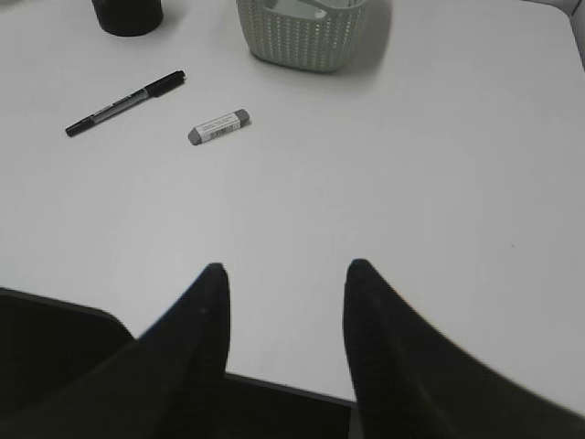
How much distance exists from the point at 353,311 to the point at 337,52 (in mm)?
436

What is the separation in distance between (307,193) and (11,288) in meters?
0.254

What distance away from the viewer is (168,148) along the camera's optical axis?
44.4cm

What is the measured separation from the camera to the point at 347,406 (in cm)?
32.2

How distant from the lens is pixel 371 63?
54.3 centimetres

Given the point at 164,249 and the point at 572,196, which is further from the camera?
the point at 572,196

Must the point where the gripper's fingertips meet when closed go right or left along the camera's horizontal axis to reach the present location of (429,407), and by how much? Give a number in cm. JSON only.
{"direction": "right", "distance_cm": 1.9}

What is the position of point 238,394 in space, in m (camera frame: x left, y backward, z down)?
(0.042, -0.332, 0.141)

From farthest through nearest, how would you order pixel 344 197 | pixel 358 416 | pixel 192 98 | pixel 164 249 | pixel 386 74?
pixel 386 74 > pixel 192 98 > pixel 344 197 > pixel 164 249 > pixel 358 416

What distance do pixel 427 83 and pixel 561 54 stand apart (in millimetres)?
196

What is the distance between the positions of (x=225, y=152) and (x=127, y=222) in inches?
4.55

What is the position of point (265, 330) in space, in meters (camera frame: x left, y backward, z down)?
(0.022, -0.343, 0.098)

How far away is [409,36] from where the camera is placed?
57.9 cm

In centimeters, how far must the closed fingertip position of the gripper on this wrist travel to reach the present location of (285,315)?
23.8

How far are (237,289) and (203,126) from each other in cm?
17.5

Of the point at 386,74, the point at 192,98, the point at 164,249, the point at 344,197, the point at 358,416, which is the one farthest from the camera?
the point at 386,74

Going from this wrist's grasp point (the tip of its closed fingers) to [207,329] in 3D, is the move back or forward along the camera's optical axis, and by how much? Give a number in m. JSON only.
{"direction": "back", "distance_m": 0.029}

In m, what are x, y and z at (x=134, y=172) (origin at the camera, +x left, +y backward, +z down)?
(0.150, -0.424, -0.028)

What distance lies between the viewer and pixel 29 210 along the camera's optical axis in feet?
1.289

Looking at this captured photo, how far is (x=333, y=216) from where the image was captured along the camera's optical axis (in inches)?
16.06

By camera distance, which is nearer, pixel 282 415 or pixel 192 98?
pixel 282 415

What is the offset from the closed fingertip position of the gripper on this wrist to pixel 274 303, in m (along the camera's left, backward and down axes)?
(0.015, -0.235, 0.054)

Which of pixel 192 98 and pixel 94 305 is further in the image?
pixel 192 98

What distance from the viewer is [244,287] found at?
36.2 cm

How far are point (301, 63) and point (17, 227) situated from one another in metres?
0.328

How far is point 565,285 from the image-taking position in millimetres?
381

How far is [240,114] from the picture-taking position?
46.5 centimetres
